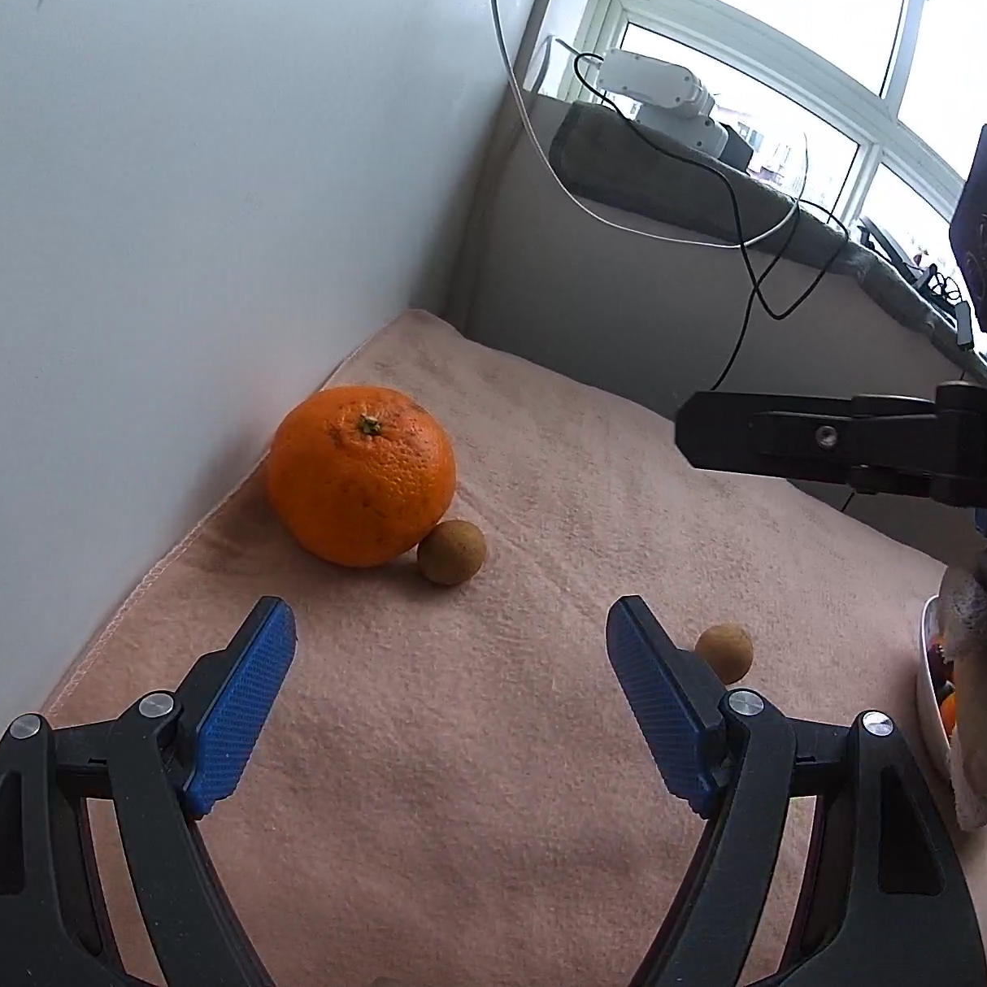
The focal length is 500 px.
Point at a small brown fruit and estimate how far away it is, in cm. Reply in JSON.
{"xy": [450, 555], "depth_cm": 18.7}
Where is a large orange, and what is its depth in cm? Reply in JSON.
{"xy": [359, 463], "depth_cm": 16.5}
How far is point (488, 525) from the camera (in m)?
0.223
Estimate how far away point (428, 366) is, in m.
0.303
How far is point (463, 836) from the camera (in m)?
0.121
